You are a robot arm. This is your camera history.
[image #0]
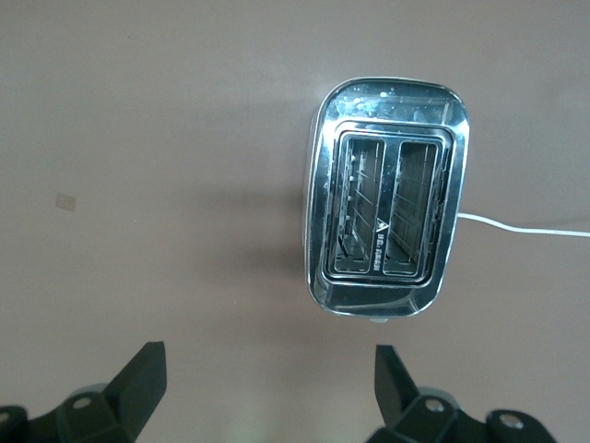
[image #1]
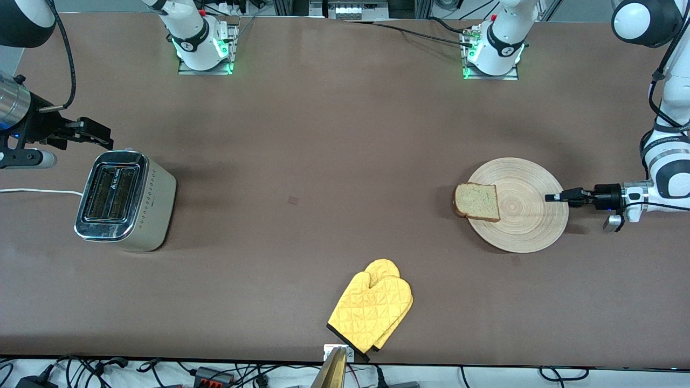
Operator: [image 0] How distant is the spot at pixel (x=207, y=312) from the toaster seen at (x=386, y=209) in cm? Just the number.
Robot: 36.6
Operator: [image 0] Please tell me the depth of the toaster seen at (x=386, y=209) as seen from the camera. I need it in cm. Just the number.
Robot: 36.6
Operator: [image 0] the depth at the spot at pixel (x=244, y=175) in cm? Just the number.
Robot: 53.8
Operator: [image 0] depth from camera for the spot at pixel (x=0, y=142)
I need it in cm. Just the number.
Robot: 52.3
